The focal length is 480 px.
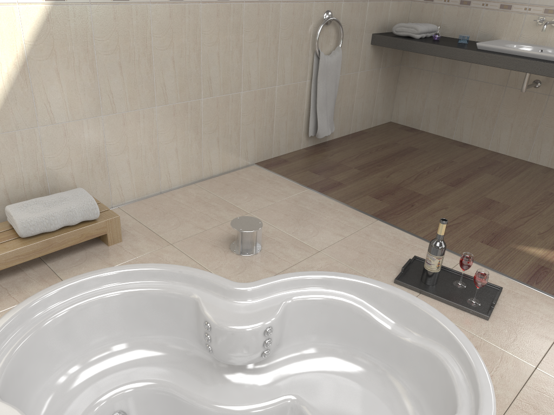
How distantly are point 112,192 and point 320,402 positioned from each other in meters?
1.48

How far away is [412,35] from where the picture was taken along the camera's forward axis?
3544 millimetres

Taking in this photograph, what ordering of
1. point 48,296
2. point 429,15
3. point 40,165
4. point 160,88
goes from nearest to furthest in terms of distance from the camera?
point 48,296 → point 40,165 → point 160,88 → point 429,15

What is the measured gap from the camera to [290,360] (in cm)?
214

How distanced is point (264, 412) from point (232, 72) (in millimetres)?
1858

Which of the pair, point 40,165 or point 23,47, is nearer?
point 23,47

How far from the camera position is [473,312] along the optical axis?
193 cm

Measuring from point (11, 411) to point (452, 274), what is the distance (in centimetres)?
178

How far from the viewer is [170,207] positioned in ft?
8.57

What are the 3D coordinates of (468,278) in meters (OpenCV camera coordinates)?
(0.86, 0.32, 2.15)

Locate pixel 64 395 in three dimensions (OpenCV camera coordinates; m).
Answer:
(-0.85, 0.75, 1.92)

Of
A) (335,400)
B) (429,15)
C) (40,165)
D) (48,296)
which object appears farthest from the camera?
(429,15)

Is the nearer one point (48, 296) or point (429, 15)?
point (48, 296)

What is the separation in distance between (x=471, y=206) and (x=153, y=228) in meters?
1.83

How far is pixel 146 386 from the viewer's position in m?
2.03

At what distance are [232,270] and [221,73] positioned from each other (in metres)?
1.25

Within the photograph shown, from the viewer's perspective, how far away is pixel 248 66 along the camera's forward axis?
9.49 feet

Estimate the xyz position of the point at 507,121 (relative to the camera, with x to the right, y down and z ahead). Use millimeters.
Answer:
(1747, -649, 3632)

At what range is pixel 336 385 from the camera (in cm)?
208

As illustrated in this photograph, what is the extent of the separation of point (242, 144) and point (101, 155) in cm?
96

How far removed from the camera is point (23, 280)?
1963 mm

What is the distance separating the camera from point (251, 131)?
3.11 metres

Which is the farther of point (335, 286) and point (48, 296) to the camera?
point (335, 286)
